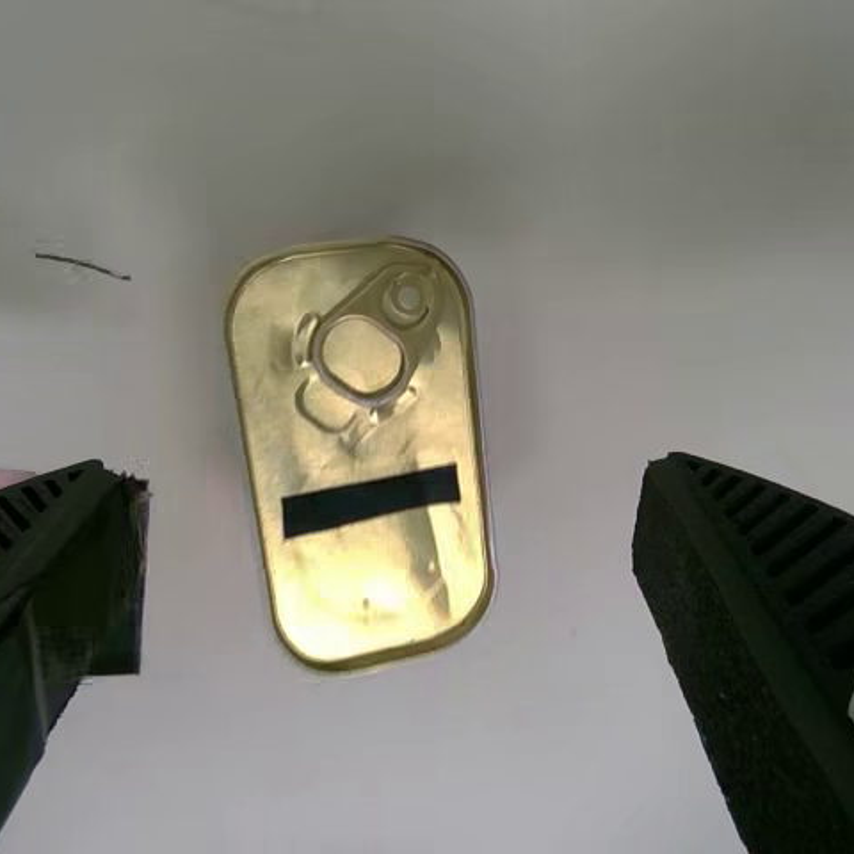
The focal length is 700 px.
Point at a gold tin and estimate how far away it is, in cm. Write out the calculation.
Location: (349, 333)
Edges: (338, 245), (396, 657)
Span in pixels = √((396 - 338)² + (657 - 245)²) = 416 px
Physical span ≈ 8.9 cm
Depth = focal length · physical span / span in pixels = 700 · 8.9 / 416 = 15.0 cm
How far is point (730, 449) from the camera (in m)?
0.226
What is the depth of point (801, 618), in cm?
7.7
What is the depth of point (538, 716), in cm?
22.9
